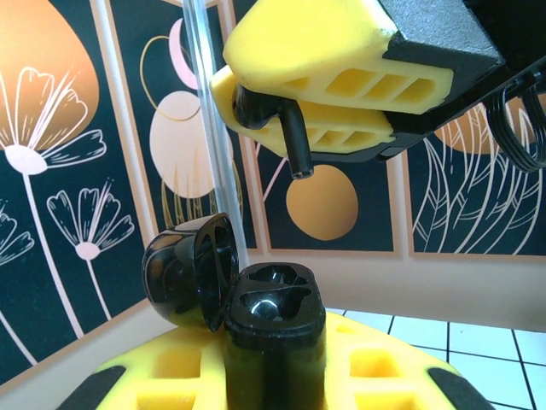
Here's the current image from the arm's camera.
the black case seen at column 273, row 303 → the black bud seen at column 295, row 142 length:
42 millimeters
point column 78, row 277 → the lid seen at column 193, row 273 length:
585 millimeters
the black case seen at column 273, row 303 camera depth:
72 millimeters
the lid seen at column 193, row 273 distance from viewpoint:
69 millimeters
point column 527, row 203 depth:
602 millimeters
